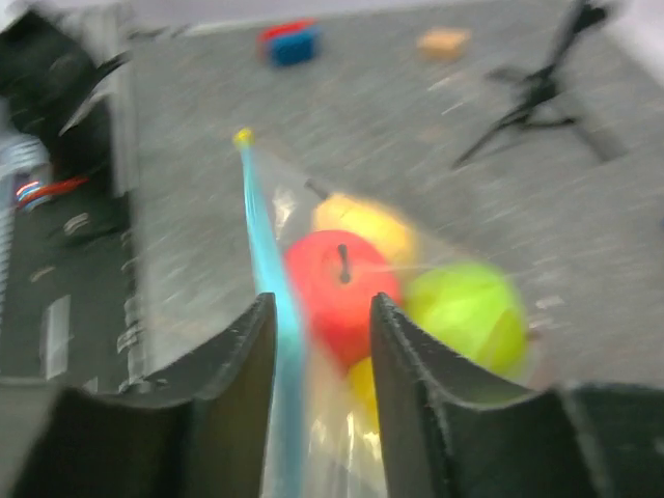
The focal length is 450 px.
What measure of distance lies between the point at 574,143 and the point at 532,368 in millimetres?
300

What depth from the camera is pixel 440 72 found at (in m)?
0.599

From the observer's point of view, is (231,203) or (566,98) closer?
(231,203)

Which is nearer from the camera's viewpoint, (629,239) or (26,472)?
(26,472)

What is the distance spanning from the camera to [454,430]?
51 mm

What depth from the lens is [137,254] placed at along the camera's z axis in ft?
1.374

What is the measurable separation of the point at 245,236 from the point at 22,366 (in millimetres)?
212

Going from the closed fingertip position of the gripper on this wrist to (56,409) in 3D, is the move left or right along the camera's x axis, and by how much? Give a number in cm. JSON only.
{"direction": "left", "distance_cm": 1.8}

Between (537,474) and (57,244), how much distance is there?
1.523ft

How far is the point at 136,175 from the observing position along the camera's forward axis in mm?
473

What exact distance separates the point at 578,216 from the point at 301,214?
29.0 centimetres

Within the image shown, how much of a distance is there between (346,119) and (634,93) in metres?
0.392

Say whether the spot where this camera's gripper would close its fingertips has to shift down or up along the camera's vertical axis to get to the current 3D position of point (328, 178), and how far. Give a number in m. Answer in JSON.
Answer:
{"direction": "up", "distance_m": 0.092}

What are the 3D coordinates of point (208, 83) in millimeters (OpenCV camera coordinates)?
(-157, -209, 564)

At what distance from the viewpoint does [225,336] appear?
103 millimetres

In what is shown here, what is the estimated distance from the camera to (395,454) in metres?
0.094

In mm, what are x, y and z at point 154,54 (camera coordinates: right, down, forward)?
(-238, -260, 594)

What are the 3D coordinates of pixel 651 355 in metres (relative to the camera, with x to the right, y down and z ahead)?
(0.276, 0.092, 0.387)

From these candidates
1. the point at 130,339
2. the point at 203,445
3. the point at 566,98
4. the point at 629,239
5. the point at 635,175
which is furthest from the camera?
the point at 566,98

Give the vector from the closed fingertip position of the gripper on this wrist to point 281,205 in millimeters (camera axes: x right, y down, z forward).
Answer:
(-49, -61, 309)

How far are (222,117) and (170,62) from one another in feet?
0.436

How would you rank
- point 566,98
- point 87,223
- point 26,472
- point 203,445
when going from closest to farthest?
point 26,472 < point 203,445 < point 87,223 < point 566,98

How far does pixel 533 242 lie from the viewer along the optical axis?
44.9 cm

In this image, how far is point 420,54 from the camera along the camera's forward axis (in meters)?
0.618

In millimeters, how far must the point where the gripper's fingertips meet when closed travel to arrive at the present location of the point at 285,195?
328

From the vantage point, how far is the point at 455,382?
76 mm

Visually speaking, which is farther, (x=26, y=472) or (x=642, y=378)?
(x=642, y=378)
